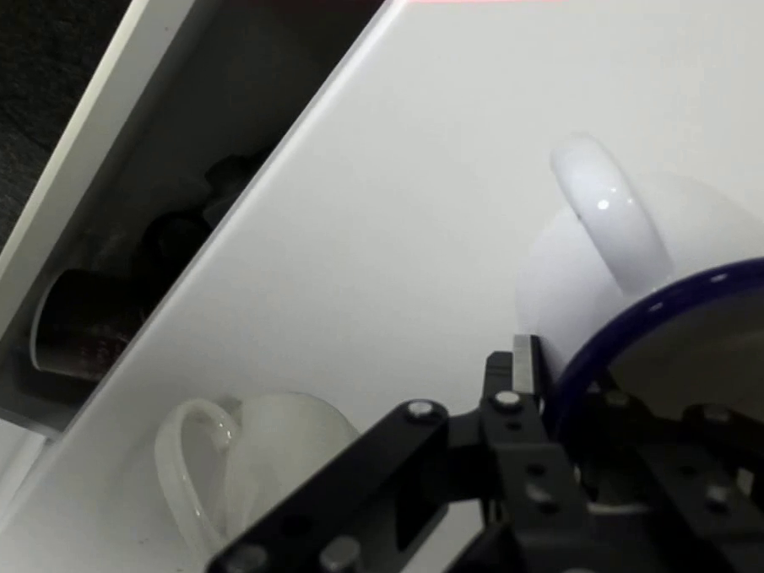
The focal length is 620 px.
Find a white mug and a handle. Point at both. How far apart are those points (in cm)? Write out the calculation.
White mug: pixel (293, 433), depth ≈ 31.5 cm
Handle: pixel (203, 534), depth ≈ 26.0 cm
Gap in the image plane ≈ 4.0 cm
Depth gap = 31.5 − 26.0 = 5.5 cm
Total distance = √(gap in the image plane² + depth gap²) = √(4.0² + 5.5²) = 6.8 cm
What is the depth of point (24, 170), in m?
1.183
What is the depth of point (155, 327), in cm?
30.0
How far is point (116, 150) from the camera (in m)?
0.349
